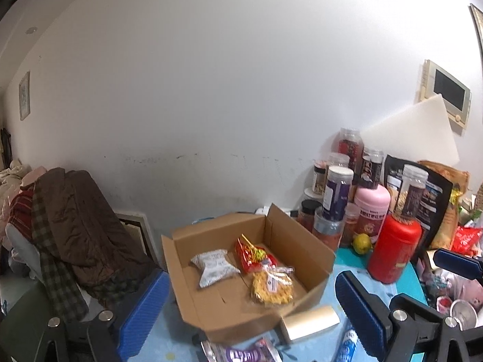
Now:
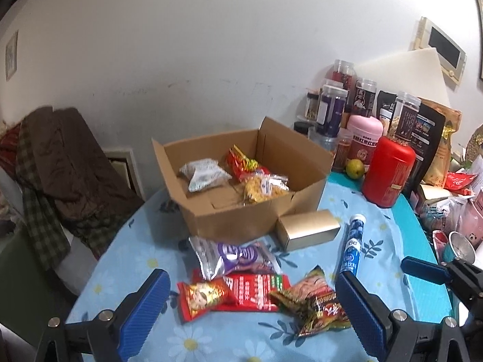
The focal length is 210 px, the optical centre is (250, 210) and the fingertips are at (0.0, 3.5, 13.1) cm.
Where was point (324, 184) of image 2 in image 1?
[326, 282]
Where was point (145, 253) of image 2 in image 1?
[163, 347]
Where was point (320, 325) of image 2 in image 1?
out of view
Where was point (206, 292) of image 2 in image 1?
out of view
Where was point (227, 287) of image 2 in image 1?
out of view
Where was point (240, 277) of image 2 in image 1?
out of view
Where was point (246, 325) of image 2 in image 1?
out of view
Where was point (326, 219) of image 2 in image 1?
[326, 315]
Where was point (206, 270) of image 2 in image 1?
out of view
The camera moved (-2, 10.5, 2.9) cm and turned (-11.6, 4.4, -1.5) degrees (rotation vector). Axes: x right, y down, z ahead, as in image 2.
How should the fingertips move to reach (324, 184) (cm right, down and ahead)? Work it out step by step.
In image 1: (326, 282)
Lens distortion: too large to triangulate
Depth ≈ 34.5 cm
Right of the camera ≈ 12.7 cm
Down from the camera ≈ -4.5 cm
From the fingertips = (right, down, depth) - fingertips = (12.7, -4.5, 34.5) - (0.0, 3.5, 13.1) = (12.7, -8.0, 21.4) cm
Is that point where the fingertips would close? no
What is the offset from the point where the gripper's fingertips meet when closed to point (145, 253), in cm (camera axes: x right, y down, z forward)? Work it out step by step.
In image 1: (163, 347)
Lens distortion: too large to triangulate
Depth ≈ 27.9 cm
Right of the camera ≈ -15.6 cm
Down from the camera ≈ 6.4 cm
From the fingertips = (right, down, depth) - fingertips = (-15.6, 6.4, 27.9) - (0.0, 3.5, 13.1) = (-15.6, 2.9, 14.8) cm
Is that point where the fingertips would close? no
